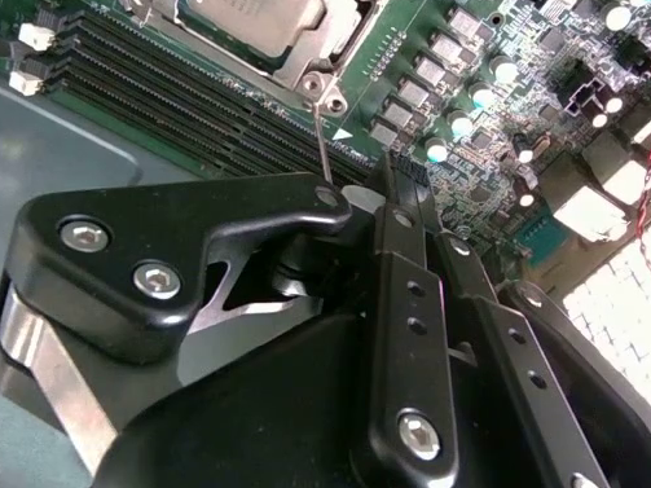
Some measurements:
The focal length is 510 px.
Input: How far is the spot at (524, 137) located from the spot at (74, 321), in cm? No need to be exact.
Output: My estimate is 18 cm.
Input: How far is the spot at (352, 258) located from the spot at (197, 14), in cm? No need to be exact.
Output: My estimate is 12 cm.
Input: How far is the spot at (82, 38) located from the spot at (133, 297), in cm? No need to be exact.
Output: My estimate is 16 cm.
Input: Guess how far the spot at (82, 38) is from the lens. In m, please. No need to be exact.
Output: Looks like 0.19 m.
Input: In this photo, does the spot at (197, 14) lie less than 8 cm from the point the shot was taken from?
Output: No
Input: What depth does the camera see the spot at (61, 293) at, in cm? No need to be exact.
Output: Somewhere near 7 cm.
